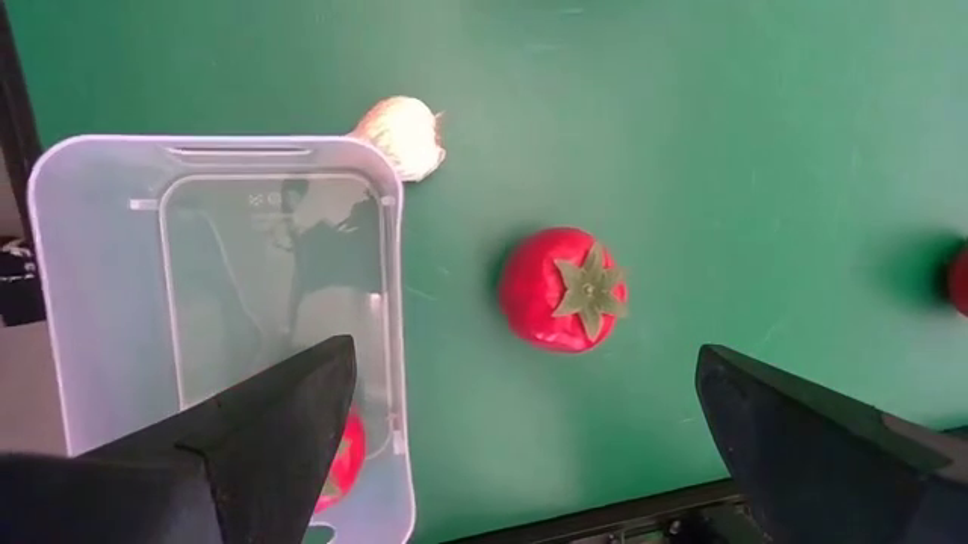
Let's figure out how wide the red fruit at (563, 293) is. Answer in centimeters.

7cm.

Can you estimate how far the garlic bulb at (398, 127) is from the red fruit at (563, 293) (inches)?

5in.

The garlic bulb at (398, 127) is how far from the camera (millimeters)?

248mm.

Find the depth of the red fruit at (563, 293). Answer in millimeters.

246mm.

